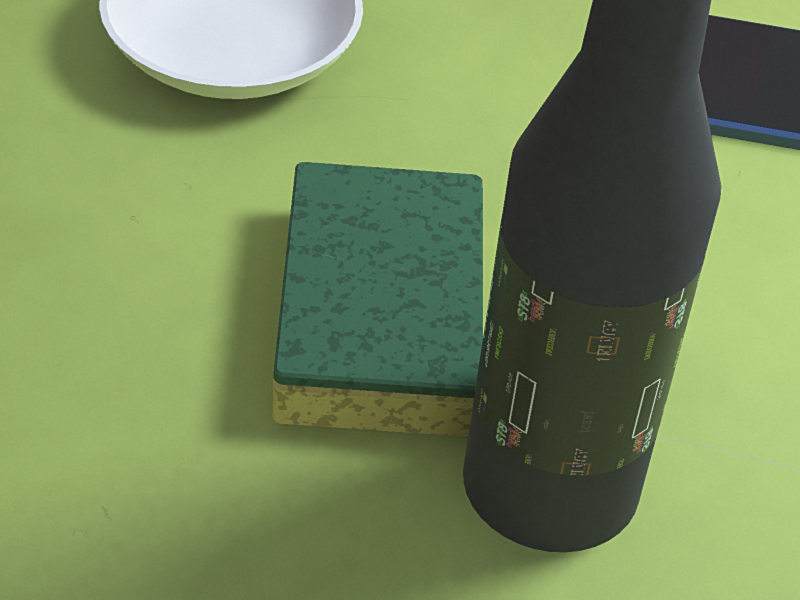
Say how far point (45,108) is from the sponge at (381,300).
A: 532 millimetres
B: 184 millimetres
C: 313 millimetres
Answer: B
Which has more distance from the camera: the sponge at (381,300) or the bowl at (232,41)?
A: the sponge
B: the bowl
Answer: B
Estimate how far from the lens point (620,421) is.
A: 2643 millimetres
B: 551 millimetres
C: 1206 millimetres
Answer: B
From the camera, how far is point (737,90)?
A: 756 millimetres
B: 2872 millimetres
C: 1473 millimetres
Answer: A
